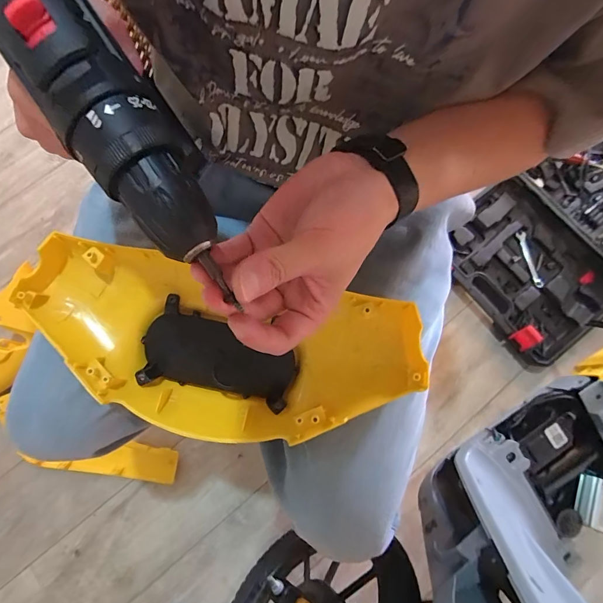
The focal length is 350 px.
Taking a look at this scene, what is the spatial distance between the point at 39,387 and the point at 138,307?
0.12 meters

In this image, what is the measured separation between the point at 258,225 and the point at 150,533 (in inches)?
30.59

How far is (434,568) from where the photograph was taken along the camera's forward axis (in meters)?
0.39

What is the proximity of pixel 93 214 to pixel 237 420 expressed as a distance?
0.28m

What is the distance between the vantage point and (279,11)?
240 mm

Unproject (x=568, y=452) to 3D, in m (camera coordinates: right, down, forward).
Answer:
(0.432, 0.250, 0.589)

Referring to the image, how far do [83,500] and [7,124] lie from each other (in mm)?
1053

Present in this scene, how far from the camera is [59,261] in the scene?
0.33 metres

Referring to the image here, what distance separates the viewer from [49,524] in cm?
69.1

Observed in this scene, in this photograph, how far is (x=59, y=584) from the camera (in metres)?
0.66

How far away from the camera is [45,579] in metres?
0.66

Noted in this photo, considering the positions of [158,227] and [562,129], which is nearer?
[158,227]

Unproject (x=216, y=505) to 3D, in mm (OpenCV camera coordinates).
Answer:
(-195, 458, 733)

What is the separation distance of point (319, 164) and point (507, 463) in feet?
1.77

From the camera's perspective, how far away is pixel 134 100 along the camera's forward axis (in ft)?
0.52

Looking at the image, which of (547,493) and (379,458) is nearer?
(379,458)

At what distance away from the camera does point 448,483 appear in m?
0.62

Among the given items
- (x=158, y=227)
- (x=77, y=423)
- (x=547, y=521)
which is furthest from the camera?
(x=547, y=521)

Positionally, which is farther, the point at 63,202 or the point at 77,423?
the point at 63,202

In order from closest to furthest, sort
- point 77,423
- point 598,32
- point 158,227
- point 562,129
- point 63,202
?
point 158,227 < point 598,32 < point 562,129 < point 77,423 < point 63,202

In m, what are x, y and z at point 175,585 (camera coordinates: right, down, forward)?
(-0.270, 0.608, 0.679)

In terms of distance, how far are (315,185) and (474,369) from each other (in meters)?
0.80

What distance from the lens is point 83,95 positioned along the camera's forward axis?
0.15 m
